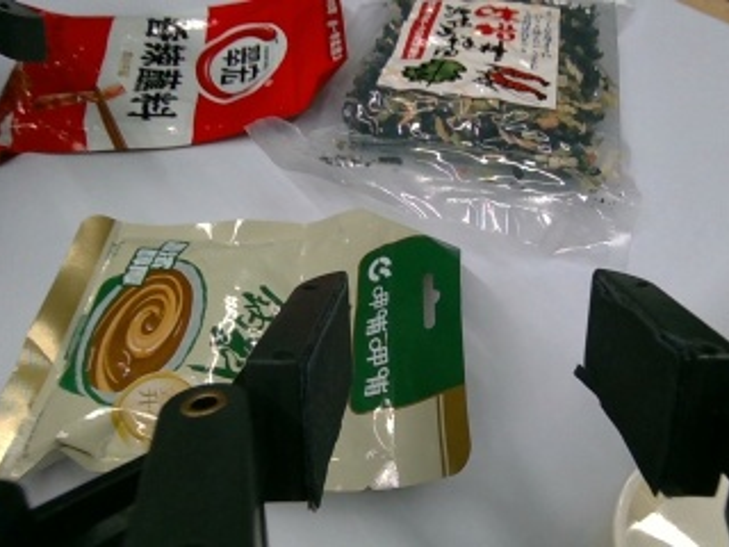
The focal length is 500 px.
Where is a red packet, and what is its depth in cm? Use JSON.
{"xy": [160, 80], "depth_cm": 31.4}
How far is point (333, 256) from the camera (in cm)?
23.0
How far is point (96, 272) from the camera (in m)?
0.218
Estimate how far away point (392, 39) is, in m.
0.314
